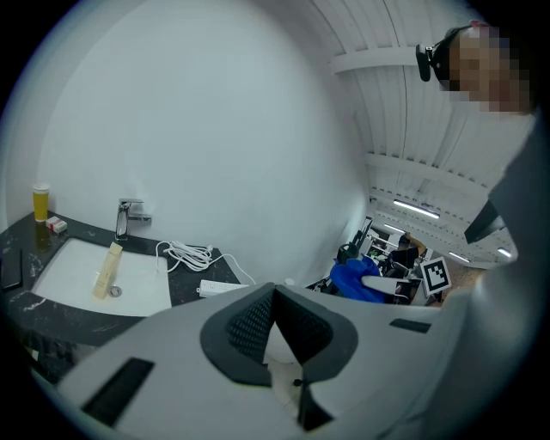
Report the depth value at the spot at (x=262, y=128). Report lengths in m. A rough figure will do. Return JSON.
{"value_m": 1.0}
Depth of the power strip at (x=219, y=288) from the viewer, in m? A rough figure will do. Return JSON.
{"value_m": 0.6}
what's the real distance the power strip at (x=219, y=288) to the spot at (x=382, y=181)
Report lengths in m. A rough figure will do. Return JSON.
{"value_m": 5.1}
What's the depth to the spot at (x=365, y=173), in m? A rough figure will do. Return JSON.
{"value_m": 3.2}
